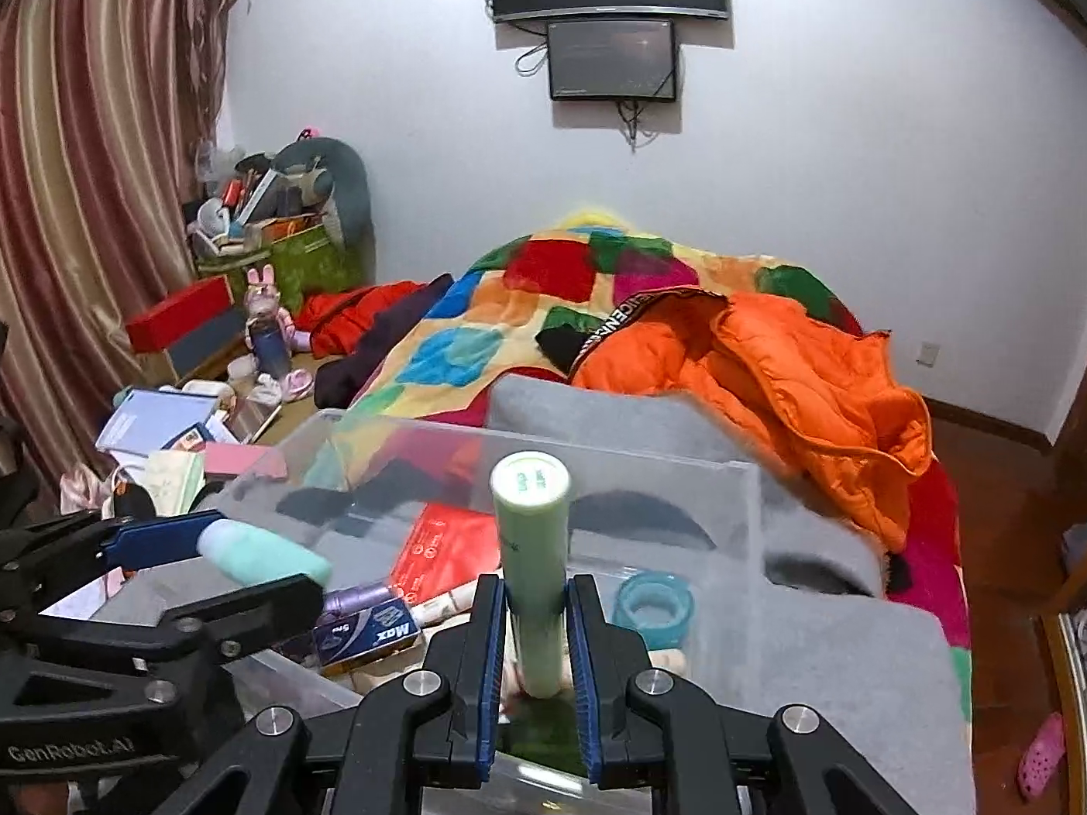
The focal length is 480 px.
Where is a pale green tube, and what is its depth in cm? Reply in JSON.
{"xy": [531, 485], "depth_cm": 9.3}
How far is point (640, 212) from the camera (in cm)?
141.3
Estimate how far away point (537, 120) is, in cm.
128.2
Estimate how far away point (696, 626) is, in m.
0.212
